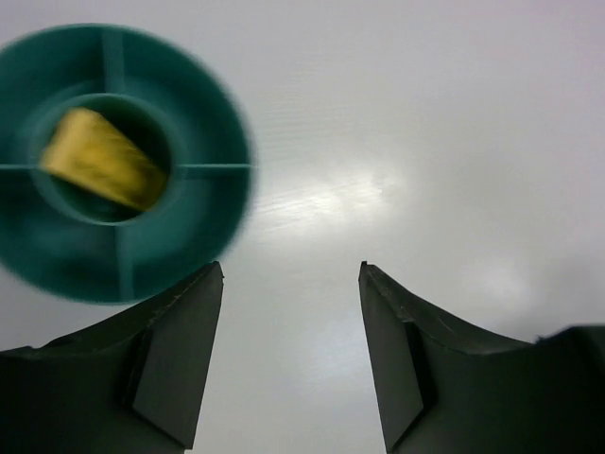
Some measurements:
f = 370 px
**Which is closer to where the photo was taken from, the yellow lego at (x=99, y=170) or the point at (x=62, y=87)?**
The yellow lego at (x=99, y=170)

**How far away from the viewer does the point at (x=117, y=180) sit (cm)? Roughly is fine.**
20 cm

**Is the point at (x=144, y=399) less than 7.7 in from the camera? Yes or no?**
Yes

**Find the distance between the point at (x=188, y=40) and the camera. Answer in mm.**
301 mm

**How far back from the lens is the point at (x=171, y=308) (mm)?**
97 mm

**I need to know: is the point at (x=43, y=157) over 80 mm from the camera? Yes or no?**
Yes

